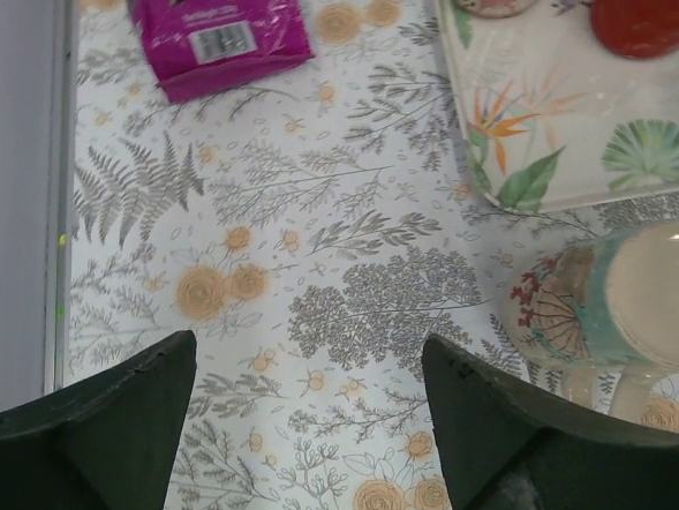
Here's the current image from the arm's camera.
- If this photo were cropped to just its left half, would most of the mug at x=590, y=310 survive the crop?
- no
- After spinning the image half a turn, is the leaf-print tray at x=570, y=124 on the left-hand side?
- yes
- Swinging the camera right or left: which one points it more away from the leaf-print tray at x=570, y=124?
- left
